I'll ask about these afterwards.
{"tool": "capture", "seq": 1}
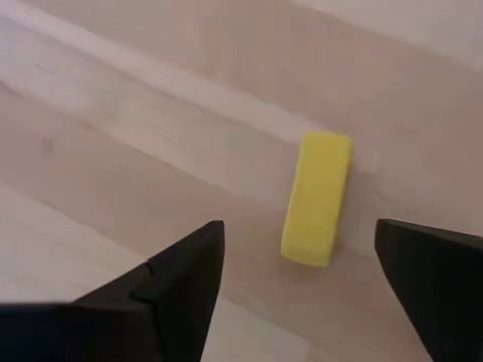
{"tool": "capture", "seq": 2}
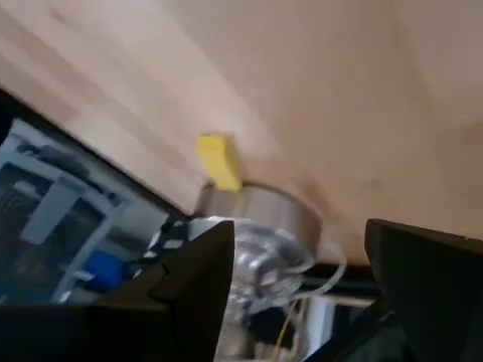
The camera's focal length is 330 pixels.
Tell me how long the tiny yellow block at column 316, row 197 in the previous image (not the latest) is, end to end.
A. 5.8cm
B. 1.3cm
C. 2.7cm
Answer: A
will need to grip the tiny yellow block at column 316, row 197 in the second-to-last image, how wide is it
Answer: 2.2cm
